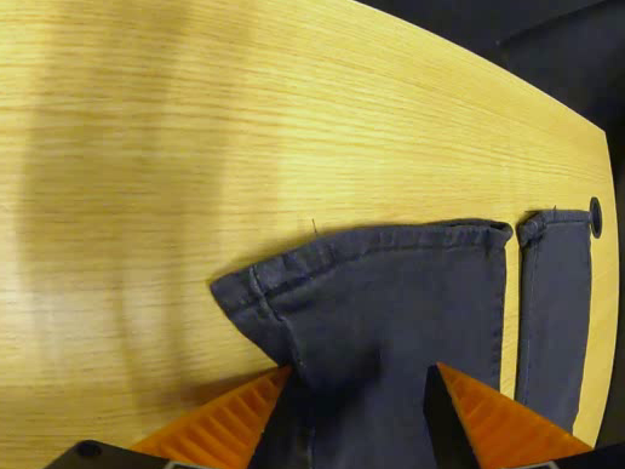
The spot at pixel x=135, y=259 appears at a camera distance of 5 inches.
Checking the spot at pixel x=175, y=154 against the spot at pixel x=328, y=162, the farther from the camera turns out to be the spot at pixel x=328, y=162.
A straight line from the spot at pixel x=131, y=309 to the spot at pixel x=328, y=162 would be 4 inches long.
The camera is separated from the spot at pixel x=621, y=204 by 18 inches.
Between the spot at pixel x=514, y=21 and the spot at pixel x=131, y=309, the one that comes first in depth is the spot at pixel x=131, y=309.
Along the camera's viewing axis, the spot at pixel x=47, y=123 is 4 inches out.
